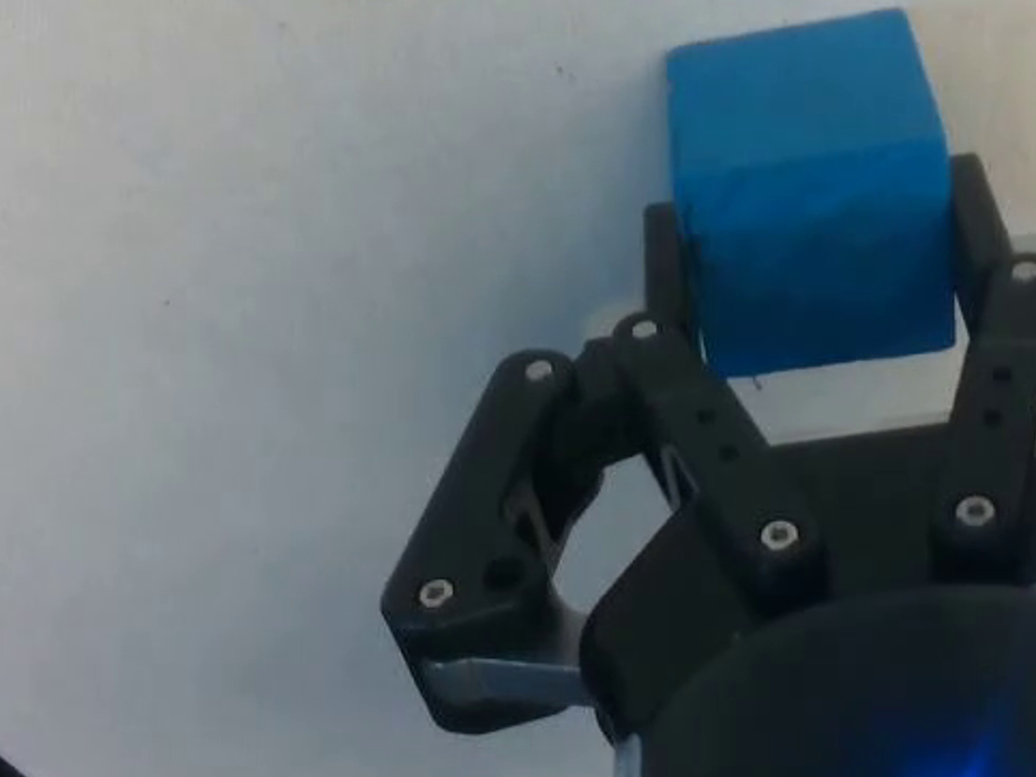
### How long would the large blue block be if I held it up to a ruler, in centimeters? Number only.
6.6

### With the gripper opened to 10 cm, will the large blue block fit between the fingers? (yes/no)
Yes.

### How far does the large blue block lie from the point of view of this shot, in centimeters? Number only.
22.9

